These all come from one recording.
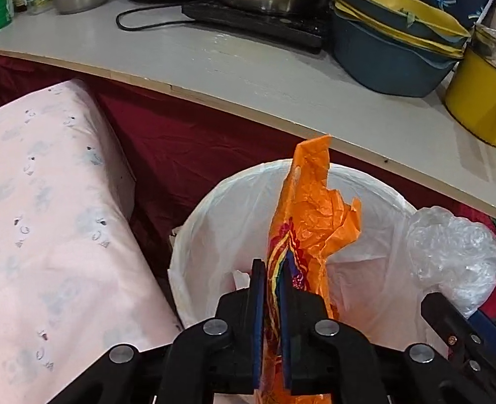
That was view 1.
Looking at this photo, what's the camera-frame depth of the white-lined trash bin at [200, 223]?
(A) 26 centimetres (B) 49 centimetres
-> (A) 26 centimetres
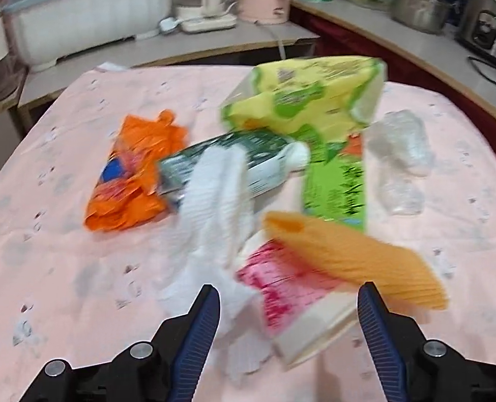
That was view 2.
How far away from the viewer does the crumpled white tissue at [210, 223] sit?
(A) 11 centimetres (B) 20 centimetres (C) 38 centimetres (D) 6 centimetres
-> (B) 20 centimetres
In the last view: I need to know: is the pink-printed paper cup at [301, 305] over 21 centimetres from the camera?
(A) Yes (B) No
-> (B) No
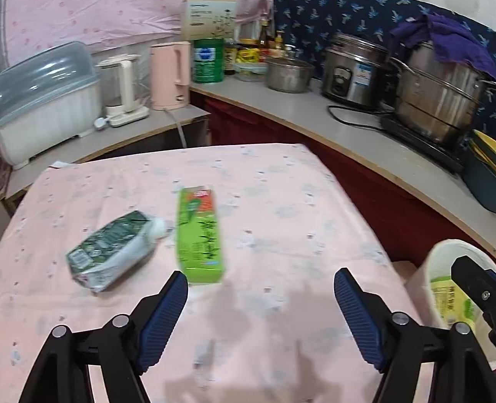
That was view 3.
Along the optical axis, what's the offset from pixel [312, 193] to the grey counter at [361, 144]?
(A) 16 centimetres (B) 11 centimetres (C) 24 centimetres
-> (B) 11 centimetres
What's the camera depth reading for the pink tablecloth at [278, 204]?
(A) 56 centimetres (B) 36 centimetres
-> (B) 36 centimetres
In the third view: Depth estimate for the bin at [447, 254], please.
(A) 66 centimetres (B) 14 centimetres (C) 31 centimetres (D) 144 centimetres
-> (C) 31 centimetres
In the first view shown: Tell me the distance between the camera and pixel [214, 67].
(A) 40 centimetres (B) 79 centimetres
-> (A) 40 centimetres
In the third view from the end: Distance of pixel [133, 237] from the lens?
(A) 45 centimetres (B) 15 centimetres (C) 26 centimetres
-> (C) 26 centimetres
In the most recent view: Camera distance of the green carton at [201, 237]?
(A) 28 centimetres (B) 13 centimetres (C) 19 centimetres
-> (A) 28 centimetres
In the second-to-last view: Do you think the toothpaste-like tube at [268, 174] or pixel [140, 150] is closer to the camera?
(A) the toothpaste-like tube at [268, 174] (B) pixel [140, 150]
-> (A) the toothpaste-like tube at [268, 174]
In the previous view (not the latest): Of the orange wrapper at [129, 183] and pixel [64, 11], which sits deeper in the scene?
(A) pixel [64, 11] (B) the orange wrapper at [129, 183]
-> (A) pixel [64, 11]
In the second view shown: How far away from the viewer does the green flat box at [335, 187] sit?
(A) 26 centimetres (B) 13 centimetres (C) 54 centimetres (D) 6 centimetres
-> (A) 26 centimetres
